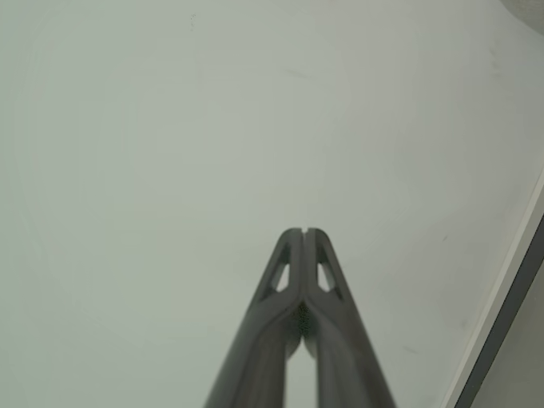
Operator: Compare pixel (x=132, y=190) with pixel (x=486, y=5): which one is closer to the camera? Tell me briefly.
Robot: It's pixel (x=486, y=5).
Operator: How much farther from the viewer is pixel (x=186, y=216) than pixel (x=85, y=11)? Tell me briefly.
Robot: Just about 13.4 centimetres.
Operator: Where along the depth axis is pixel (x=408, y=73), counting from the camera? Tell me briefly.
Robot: 52.7 centimetres or so.
